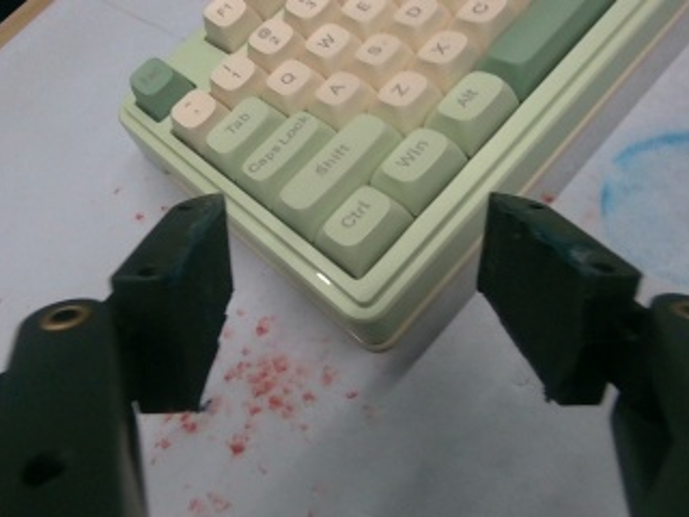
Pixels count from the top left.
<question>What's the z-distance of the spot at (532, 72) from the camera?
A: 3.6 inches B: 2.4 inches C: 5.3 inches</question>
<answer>C</answer>
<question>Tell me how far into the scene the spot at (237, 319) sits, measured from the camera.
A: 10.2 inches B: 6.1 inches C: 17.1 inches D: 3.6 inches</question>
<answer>B</answer>
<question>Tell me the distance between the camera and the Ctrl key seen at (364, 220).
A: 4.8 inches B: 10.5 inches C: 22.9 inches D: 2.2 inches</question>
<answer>A</answer>
